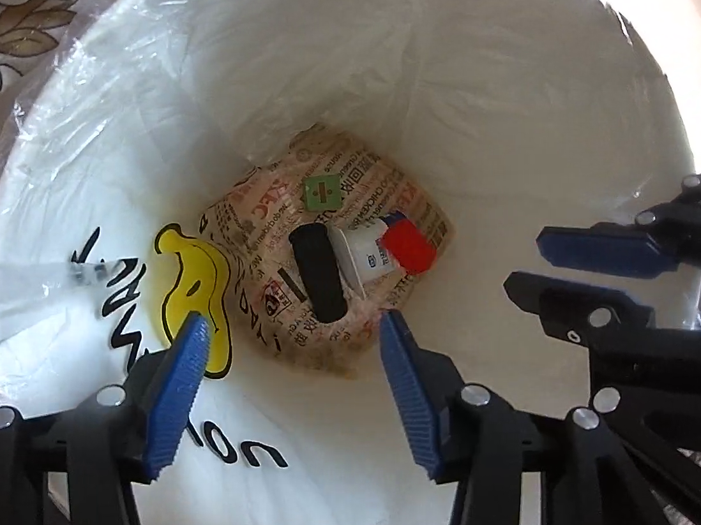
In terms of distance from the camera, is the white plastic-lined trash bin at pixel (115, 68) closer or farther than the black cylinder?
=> Closer.
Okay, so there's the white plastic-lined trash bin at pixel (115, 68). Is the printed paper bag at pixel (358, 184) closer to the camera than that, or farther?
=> Farther.
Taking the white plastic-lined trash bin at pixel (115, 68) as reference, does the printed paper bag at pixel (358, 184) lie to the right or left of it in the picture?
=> Right.
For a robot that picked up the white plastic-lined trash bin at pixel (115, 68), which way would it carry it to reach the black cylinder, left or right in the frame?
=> Right.
